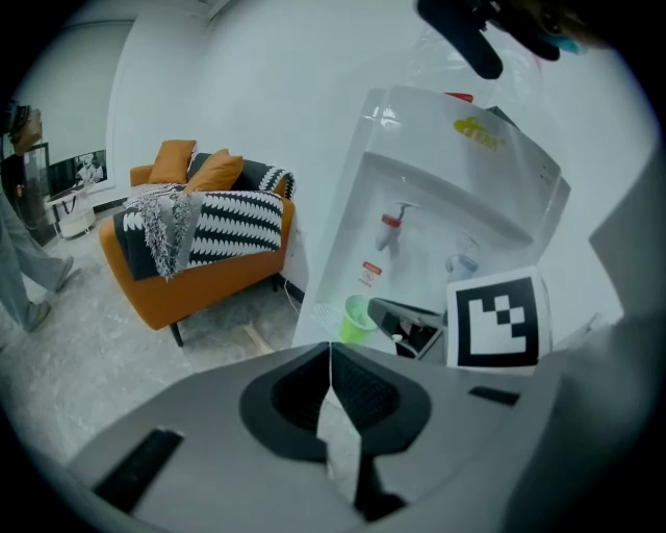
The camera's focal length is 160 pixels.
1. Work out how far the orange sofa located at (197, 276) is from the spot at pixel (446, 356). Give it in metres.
0.580 metres
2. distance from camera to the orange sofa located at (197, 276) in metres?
0.391 metres
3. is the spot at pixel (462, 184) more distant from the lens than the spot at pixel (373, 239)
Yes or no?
No
